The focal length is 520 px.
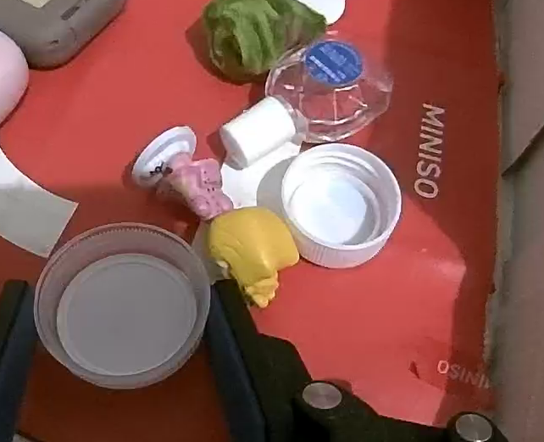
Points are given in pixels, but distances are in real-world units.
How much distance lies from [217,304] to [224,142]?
52mm

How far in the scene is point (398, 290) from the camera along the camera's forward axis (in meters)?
0.136

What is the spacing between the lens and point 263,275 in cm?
12.1

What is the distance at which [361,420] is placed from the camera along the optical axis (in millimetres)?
80

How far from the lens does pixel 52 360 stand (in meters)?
0.119

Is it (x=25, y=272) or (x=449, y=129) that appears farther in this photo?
(x=449, y=129)

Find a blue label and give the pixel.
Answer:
(333,62)

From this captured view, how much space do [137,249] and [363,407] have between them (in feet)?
0.236

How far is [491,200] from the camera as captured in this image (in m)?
0.152

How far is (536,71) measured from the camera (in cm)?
15.2

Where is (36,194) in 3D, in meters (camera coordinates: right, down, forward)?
(-0.067, -0.007, 0.139)

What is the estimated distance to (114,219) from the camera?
14.0 cm

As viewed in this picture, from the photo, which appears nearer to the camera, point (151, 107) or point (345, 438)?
point (345, 438)

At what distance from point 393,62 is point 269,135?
0.060m

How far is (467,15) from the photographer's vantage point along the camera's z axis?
18.4 centimetres

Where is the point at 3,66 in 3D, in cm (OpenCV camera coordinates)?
(-7.8, -4.5, 13.5)

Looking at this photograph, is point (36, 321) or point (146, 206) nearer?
point (36, 321)

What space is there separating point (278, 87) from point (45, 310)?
0.089 meters
